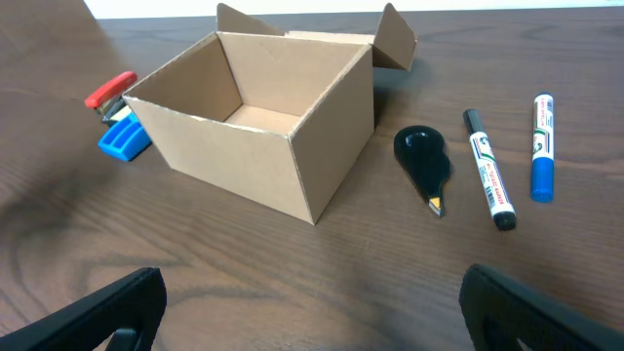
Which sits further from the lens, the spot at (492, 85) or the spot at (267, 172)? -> spot at (492, 85)
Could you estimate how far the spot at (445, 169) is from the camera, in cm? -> 27.4
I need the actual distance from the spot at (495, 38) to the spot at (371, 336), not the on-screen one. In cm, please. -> 43.1
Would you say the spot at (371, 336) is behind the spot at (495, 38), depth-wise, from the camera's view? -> no
